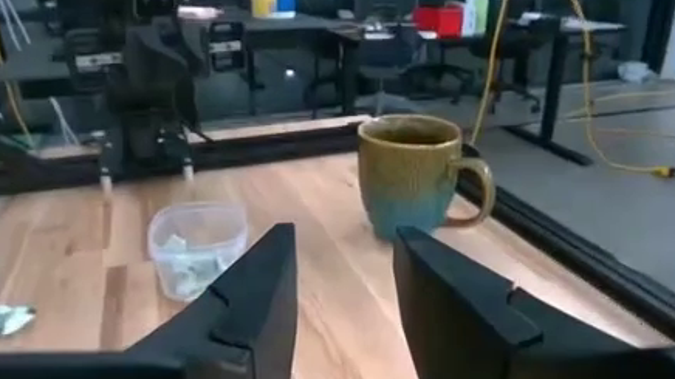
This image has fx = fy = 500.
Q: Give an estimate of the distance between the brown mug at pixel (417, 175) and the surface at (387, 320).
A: 13.3 cm
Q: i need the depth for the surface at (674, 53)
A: 431.3 cm
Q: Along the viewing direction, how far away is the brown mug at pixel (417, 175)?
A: 46.5 cm
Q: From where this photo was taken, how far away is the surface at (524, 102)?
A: 399.6 cm
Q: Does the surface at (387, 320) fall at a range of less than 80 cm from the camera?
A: yep
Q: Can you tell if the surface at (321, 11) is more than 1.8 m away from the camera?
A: yep
